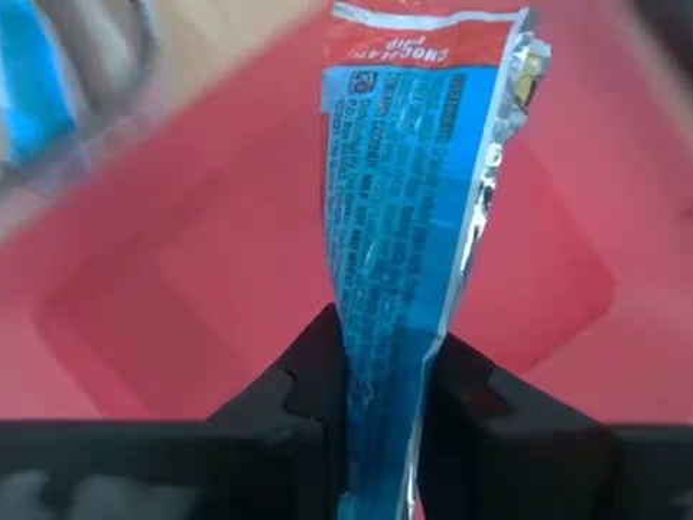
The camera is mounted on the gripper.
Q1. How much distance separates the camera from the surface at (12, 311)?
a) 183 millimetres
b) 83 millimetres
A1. a

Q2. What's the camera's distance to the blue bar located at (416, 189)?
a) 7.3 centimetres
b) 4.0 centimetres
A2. a

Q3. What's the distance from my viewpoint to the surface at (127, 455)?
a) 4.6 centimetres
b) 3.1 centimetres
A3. b

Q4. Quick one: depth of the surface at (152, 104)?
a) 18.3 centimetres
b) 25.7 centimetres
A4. a

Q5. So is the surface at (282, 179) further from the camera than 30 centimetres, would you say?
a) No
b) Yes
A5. a

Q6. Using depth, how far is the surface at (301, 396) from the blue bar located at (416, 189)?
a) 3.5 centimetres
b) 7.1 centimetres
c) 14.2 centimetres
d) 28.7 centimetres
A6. a

